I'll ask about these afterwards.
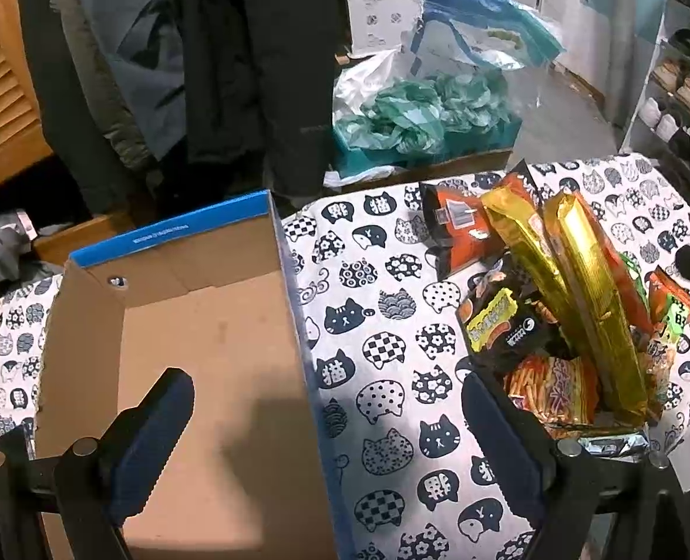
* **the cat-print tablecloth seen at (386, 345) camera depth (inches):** 13
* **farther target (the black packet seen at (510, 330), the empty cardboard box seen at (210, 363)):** empty cardboard box
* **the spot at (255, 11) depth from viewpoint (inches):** 14
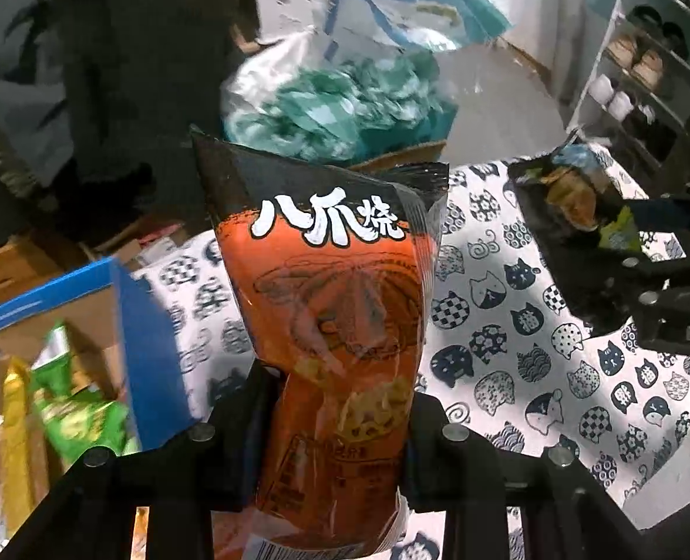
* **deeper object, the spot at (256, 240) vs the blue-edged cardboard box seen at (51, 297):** blue-edged cardboard box seen at (51, 297)
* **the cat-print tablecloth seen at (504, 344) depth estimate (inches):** 12
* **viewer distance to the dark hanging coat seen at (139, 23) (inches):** 10
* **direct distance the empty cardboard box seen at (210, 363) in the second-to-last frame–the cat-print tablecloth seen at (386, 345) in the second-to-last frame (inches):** 7
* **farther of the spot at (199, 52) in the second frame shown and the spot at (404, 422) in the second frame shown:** spot at (199, 52) in the second frame shown
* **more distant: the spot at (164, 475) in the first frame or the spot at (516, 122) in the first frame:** spot at (516, 122) in the first frame
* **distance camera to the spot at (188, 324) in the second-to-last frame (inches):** 14
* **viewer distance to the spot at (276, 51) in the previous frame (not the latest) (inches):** 15
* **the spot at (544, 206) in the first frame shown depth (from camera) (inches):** 12
